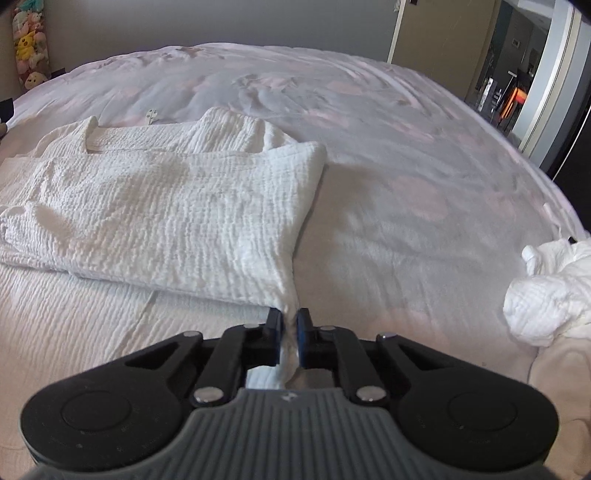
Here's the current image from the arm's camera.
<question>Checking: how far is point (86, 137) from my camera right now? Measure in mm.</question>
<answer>287 mm</answer>
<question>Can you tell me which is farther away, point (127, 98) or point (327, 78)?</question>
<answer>point (327, 78)</answer>
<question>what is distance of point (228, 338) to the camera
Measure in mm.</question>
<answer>88 mm</answer>
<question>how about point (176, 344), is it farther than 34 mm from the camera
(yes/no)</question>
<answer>yes</answer>
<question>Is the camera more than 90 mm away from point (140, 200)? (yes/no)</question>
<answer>yes</answer>
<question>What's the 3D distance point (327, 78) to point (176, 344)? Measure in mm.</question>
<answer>609 mm</answer>
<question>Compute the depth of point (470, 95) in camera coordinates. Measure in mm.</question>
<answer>1539 mm</answer>
